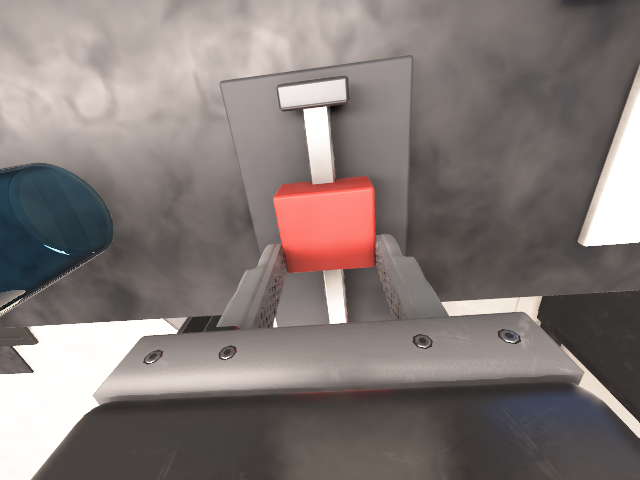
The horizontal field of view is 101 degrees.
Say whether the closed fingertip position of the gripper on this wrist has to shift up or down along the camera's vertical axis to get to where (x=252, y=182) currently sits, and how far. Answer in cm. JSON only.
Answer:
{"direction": "up", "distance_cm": 4.6}

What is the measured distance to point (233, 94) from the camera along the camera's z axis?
15.4cm

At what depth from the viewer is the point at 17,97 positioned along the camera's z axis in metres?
0.169

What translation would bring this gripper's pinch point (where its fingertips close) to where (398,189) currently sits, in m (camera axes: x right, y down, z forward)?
(0.046, -0.041, 0.011)

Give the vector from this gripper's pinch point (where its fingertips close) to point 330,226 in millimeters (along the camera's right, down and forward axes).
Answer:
(0, -16, -14)

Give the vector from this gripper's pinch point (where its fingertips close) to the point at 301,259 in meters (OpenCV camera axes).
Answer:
(-0.017, 0.004, -0.004)

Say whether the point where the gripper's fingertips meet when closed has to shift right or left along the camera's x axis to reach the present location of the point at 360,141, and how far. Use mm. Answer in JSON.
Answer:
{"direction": "right", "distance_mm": 19}

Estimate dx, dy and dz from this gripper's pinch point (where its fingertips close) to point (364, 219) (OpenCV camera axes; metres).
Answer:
(0.019, -0.019, -0.017)

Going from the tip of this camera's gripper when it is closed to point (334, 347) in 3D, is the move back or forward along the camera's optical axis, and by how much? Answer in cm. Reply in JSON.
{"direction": "back", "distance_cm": 9.6}

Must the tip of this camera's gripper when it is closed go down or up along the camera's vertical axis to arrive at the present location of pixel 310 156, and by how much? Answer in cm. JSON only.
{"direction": "up", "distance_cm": 5.5}

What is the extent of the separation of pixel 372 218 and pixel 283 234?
51 millimetres

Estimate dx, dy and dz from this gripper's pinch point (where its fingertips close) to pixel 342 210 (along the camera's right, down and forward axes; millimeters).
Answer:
(6, -24, -19)

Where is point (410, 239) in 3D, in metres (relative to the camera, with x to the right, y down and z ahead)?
(0.069, 0.000, 0.202)

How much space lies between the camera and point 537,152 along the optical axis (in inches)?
6.72

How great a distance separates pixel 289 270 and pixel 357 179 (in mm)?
68

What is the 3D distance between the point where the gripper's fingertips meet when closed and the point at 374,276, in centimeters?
5.9

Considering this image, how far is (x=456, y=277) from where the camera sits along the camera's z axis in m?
0.215

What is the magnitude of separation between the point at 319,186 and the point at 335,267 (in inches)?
1.94

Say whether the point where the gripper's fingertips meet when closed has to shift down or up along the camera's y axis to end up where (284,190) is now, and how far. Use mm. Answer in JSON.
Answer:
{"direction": "up", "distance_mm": 37}

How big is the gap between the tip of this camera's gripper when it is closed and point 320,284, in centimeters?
5.5
